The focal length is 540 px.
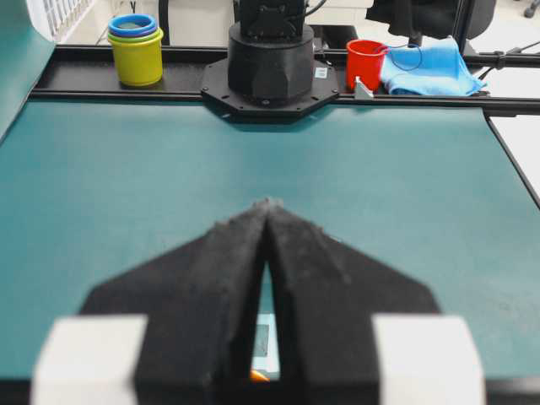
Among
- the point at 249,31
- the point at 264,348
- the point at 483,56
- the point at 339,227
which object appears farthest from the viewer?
the point at 483,56

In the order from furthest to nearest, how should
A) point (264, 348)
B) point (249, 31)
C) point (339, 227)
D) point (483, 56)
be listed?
point (483, 56)
point (249, 31)
point (339, 227)
point (264, 348)

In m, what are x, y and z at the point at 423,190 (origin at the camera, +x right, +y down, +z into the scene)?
(0.187, -0.010, 0.615)

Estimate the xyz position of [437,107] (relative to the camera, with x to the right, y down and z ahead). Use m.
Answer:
(0.260, -0.134, 0.786)

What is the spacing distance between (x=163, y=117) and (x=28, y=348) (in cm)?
41.0

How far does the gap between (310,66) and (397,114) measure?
0.525 ft

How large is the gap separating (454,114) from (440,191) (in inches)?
8.74

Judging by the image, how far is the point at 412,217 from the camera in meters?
0.570

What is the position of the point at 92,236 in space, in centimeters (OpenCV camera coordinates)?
(-16.7, 3.8, 53.2)

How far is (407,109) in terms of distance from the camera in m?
0.797

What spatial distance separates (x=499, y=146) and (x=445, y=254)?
26.2 cm

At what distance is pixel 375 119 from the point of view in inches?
30.18

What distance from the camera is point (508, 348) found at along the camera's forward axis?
424mm

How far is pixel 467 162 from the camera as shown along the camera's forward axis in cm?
67.0

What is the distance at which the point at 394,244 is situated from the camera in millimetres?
532

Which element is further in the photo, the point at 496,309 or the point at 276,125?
the point at 276,125

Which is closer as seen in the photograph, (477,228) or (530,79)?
(477,228)

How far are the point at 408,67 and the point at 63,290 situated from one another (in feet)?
1.967

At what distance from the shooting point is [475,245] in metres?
0.534

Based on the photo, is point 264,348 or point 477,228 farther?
point 477,228

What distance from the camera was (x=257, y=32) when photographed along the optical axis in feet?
2.174

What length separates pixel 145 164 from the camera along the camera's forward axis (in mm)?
649

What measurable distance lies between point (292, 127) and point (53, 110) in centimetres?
34.3
